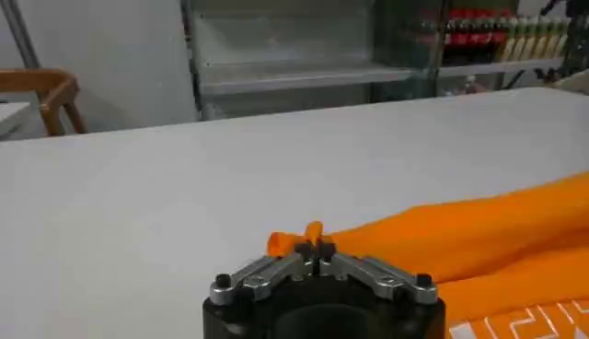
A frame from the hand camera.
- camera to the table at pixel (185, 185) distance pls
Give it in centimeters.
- 34.7cm.
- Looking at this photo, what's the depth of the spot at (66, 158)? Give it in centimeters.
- 41.0cm.
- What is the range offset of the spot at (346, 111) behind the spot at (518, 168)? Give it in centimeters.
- 21.4cm.
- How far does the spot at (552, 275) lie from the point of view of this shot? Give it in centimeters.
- 22.1cm.
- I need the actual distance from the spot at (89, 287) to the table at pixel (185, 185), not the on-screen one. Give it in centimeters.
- 14.8cm.
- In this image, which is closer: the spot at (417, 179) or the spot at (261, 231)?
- The spot at (261, 231).
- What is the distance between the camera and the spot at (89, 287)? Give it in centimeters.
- 21.8cm.
